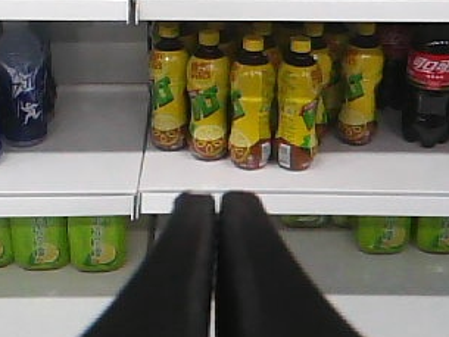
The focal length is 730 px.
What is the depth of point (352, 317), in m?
1.170
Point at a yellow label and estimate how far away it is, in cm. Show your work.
Pixel: (299, 83)
Endpoints: (279, 105), (317, 108)
Span in pixels = √((317 − 279)² + (108 − 105)²) = 38 px
Real span ≈ 5.6 cm
Depth = focal length × real span / span in pixels = 730 × 5.6 / 38 = 107.6 cm
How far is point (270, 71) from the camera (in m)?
1.057
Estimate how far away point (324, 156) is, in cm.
114.3
